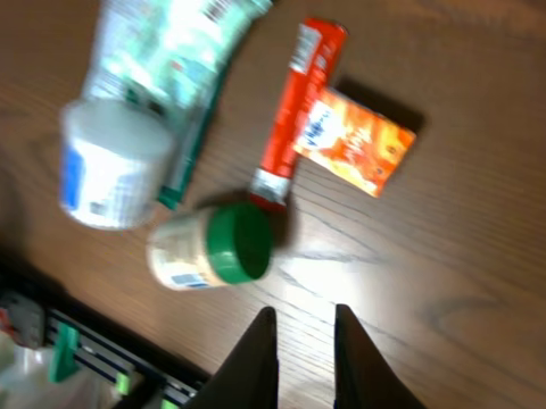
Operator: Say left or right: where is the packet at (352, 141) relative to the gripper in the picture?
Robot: right
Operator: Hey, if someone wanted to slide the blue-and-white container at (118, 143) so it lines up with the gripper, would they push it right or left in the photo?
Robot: right
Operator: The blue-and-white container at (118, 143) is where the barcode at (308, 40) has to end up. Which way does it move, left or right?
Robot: left
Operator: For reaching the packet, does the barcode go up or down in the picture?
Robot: down
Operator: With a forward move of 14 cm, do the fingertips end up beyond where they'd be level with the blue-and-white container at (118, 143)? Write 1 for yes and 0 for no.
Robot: 0
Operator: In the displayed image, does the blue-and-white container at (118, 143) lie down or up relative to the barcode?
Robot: down
